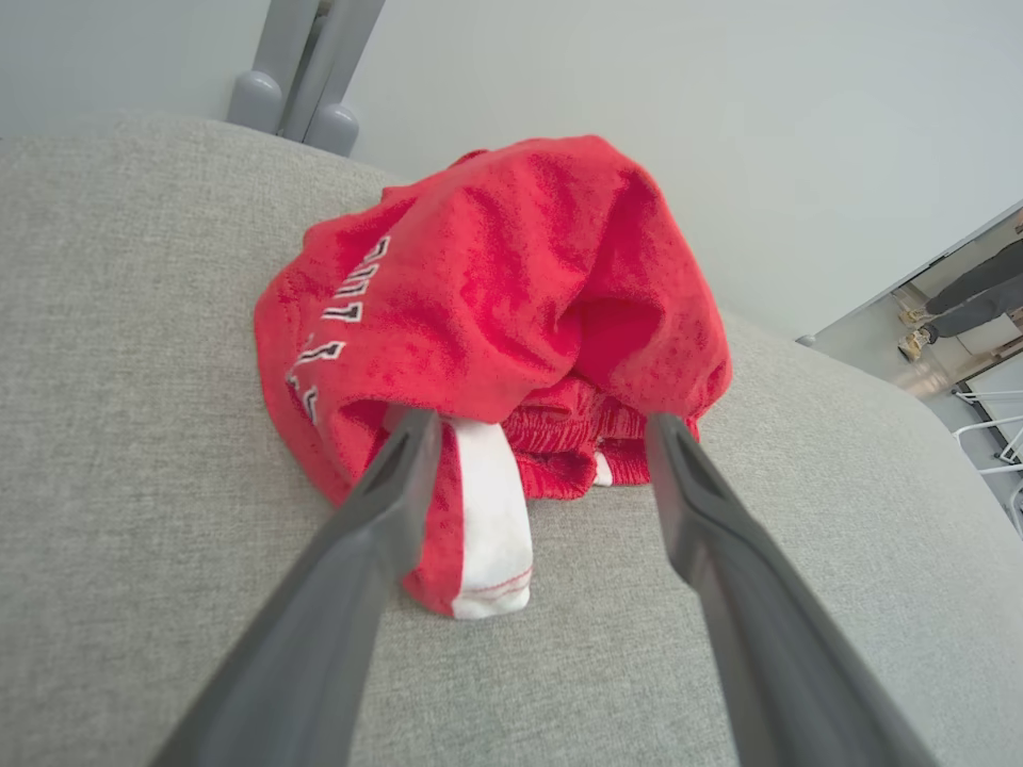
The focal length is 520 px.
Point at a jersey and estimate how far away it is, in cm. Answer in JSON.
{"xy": [490, 299], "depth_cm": 13.2}
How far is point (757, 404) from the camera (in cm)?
36.6
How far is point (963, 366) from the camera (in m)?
2.783
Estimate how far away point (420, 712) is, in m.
0.138
